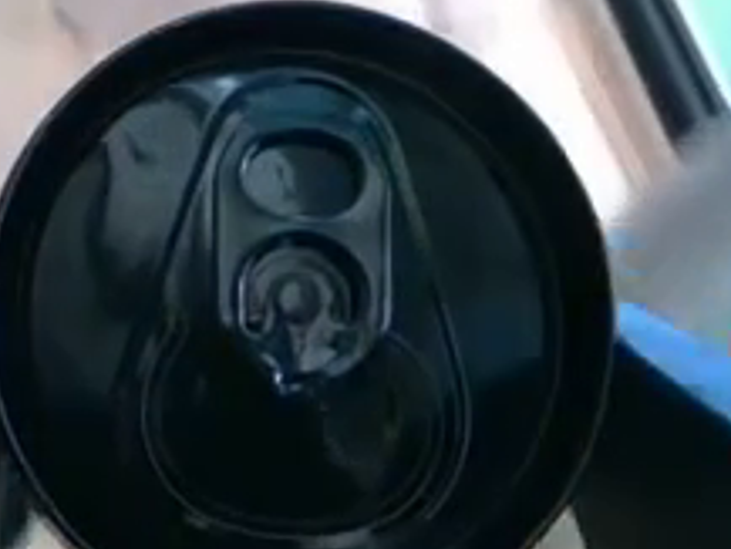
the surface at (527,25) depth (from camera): 507 millimetres.
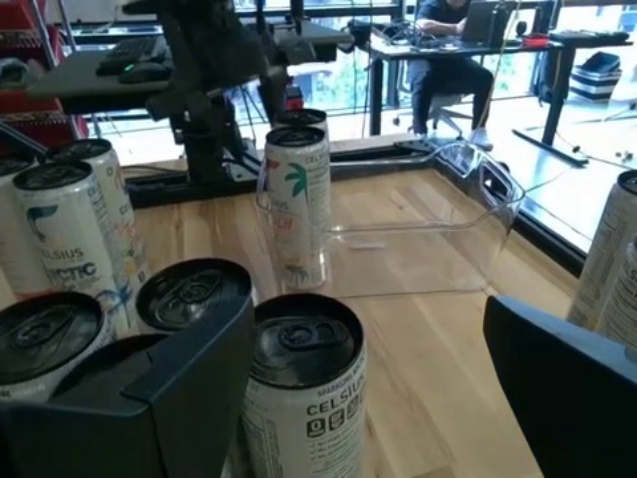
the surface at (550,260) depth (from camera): 480 millimetres.
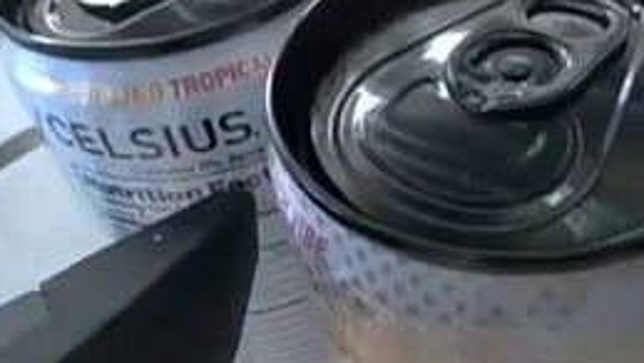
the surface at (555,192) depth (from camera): 79 millimetres.
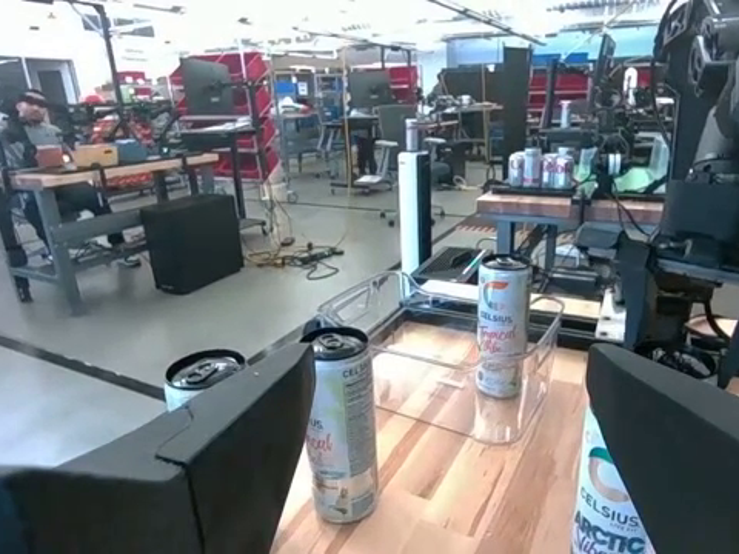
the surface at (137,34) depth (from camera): 4460 millimetres.
